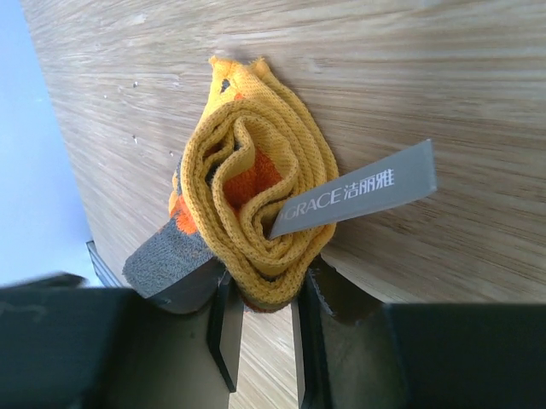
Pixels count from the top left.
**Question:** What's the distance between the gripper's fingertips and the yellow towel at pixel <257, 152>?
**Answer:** about 46 mm

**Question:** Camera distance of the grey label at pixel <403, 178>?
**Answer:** about 70 mm

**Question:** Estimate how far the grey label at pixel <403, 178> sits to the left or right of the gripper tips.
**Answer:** 30 mm to the right

